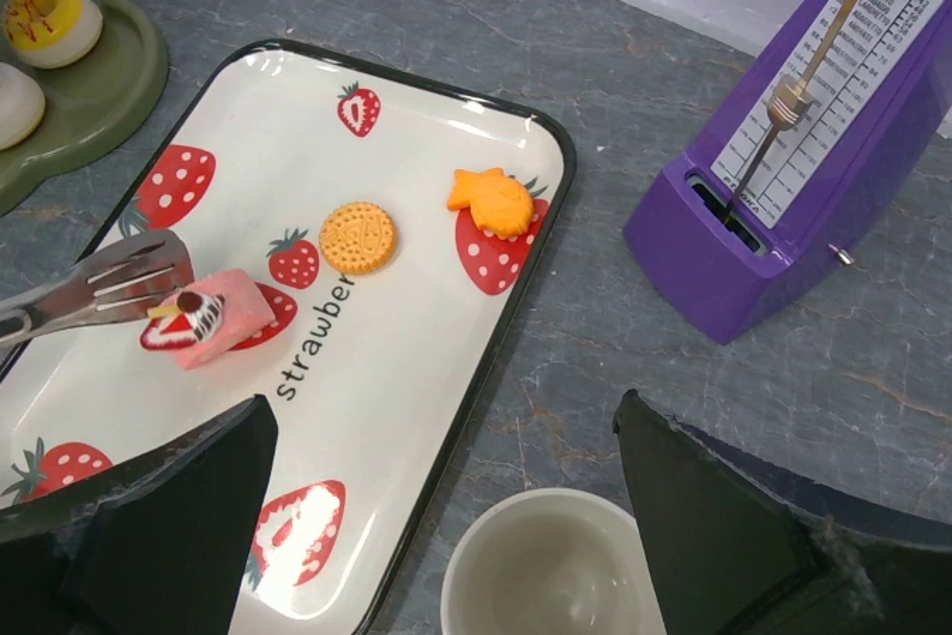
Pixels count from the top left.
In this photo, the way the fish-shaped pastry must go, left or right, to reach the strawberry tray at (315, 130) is left.
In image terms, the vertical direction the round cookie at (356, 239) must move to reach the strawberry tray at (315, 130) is up.
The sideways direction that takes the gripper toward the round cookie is left.
